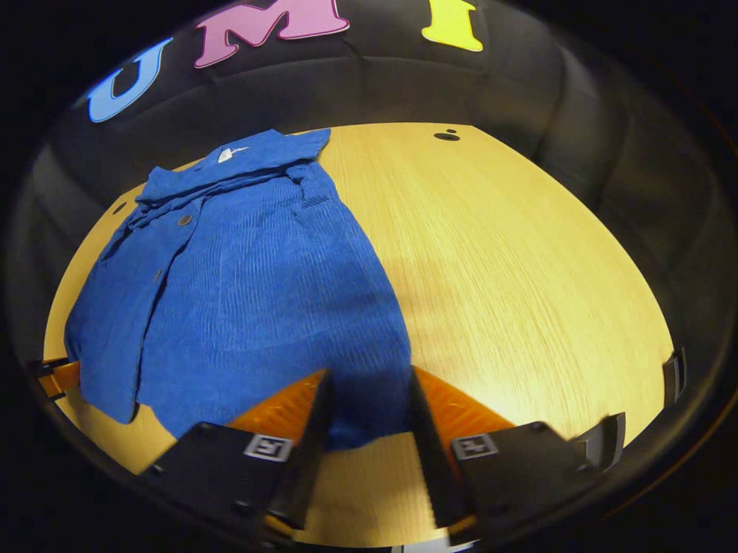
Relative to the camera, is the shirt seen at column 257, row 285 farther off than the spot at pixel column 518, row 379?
Yep.

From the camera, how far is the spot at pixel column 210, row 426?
0.061 m.

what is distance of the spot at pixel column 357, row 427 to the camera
0.119 m.

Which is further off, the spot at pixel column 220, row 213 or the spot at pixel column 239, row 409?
The spot at pixel column 220, row 213.

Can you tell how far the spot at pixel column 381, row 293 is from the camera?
0.169 m.

